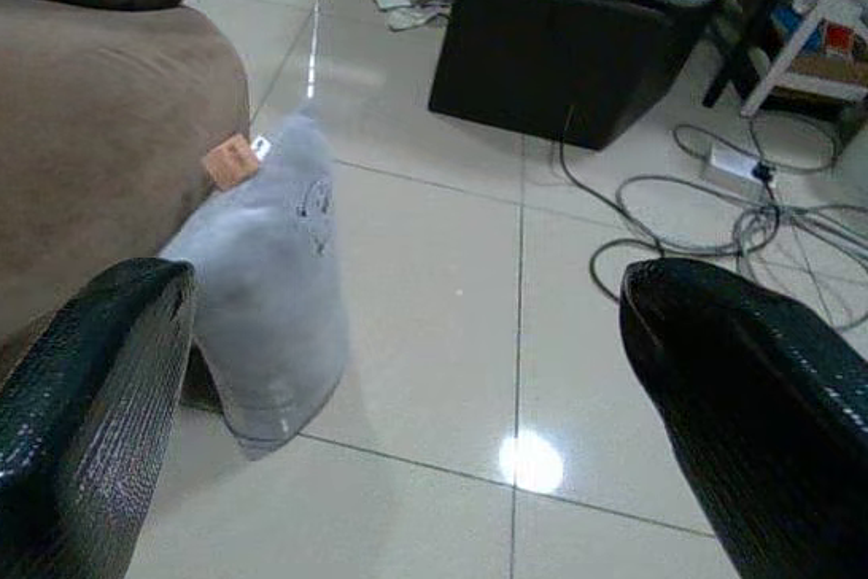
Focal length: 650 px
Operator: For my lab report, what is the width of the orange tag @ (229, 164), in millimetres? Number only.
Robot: 45
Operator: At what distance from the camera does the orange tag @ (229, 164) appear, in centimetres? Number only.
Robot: 60.6
